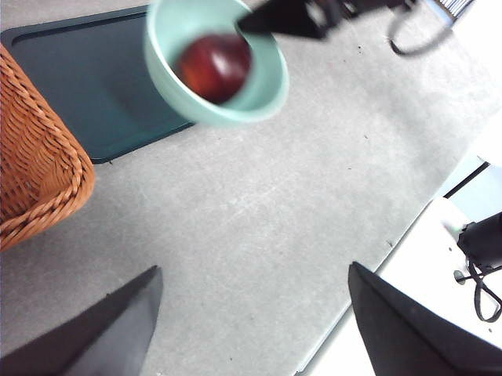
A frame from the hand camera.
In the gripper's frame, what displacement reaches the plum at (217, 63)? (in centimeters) In gripper coordinates, the offset from the fingertips to the plum at (217, 63) is 3.7 centimeters to the left, 6.4 centimeters up and 23.6 centimeters forward.
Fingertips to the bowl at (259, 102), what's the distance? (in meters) Distance is 0.239 meters.
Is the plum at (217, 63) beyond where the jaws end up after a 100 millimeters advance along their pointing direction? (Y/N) Y
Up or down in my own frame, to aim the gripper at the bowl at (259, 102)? To aim directly at the bowl at (259, 102), the end effector must shift, in its own frame, up.
